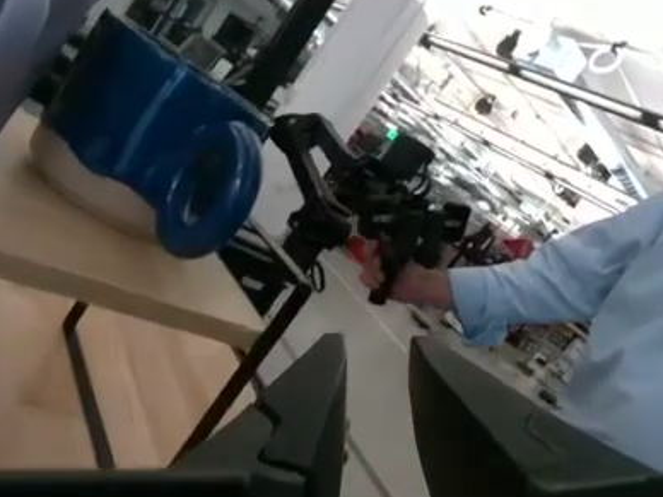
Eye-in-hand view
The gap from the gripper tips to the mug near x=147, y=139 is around 8.0 inches.
